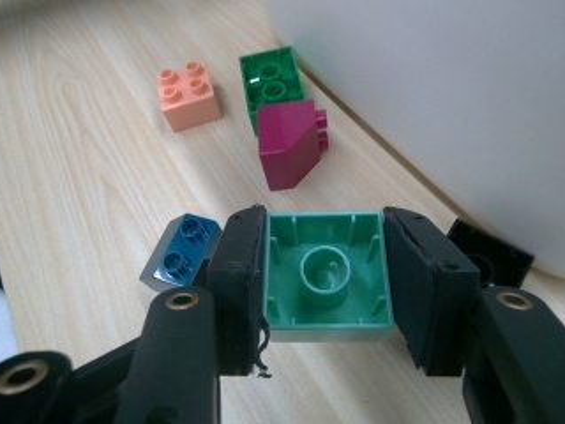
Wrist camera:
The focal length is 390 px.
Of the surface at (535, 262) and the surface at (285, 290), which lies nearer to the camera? surface at (285, 290)
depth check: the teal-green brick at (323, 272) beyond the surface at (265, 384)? no
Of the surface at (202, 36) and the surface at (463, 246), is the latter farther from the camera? no
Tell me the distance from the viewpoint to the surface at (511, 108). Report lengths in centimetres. 11.5
